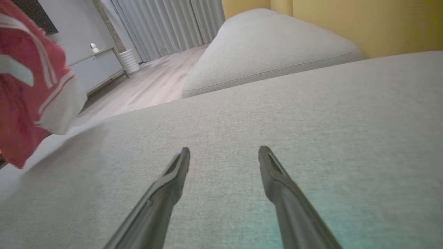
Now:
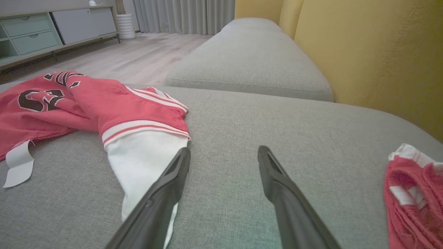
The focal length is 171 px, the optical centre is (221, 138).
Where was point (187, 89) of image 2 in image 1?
[209, 93]
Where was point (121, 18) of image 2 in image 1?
[124, 55]
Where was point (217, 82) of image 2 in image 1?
[233, 79]
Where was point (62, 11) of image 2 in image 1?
[74, 64]
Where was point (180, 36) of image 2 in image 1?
[179, 54]
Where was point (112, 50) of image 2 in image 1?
[124, 86]
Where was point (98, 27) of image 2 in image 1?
[106, 70]
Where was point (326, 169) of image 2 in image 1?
[414, 126]
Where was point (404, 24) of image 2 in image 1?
out of view
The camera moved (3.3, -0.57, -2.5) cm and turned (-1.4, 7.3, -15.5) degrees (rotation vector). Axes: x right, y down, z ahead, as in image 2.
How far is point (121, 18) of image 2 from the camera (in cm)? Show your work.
In image 1: (124, 55)
Lens distortion: small
Without the rotation = (124, 55) rotated by (1.4, -7.3, 15.5) degrees = (121, 15)
Shift in y = 15 - 18 = -3 px, too small to triangulate
Depth by eye ≈ 257.0 cm
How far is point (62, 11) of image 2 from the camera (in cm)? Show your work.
In image 1: (74, 64)
Lens distortion: too large to triangulate
Depth by eye ≈ 166.1 cm
